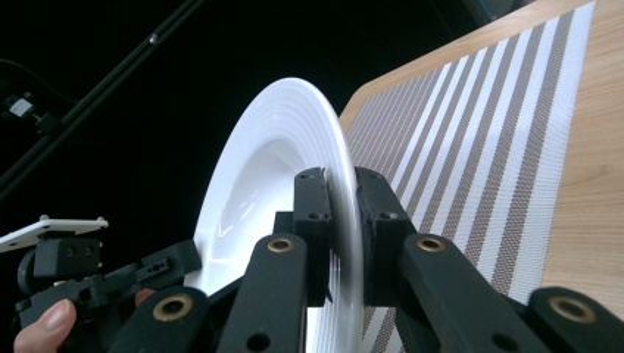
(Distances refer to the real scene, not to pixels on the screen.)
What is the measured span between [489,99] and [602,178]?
13.7cm

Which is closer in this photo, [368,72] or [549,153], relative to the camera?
[549,153]

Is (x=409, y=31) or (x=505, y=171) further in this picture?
(x=409, y=31)

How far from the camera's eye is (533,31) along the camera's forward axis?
31.2 cm

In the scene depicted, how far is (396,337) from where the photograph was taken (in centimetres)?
21.8

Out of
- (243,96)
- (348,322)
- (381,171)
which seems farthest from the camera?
(243,96)

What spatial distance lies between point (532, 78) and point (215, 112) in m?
0.936

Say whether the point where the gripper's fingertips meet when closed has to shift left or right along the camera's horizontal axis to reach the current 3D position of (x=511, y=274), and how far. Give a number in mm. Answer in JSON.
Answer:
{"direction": "right", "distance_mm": 110}

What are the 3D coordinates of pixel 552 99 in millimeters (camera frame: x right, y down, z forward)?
(187, -60, 244)

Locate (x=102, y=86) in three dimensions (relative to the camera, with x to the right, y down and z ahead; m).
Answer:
(-0.571, -0.250, 0.868)

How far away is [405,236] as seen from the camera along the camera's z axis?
3.05 inches

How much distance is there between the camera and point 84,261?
26.3 cm

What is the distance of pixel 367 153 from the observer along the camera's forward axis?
0.409 m

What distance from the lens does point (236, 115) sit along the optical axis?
1087 millimetres

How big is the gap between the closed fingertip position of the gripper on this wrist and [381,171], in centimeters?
25.6

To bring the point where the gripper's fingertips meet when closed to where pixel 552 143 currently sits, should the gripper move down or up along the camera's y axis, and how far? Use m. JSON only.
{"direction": "up", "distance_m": 0.032}

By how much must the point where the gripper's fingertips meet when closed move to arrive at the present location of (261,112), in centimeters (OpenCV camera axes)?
(-3.9, -4.8, 8.4)

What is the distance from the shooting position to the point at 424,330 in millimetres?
67

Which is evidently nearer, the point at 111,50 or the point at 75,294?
the point at 75,294

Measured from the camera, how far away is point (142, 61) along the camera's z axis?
35.59 inches

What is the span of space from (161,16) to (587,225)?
1068mm

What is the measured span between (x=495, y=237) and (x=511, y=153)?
73 mm

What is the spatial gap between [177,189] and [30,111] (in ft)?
1.349

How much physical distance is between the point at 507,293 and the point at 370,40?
4.206 feet

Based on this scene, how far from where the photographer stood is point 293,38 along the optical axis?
1.157 metres

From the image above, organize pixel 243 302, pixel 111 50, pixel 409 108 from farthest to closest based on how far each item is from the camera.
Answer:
pixel 111 50, pixel 409 108, pixel 243 302

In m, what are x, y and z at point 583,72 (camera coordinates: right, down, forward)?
(0.205, -0.079, 0.238)
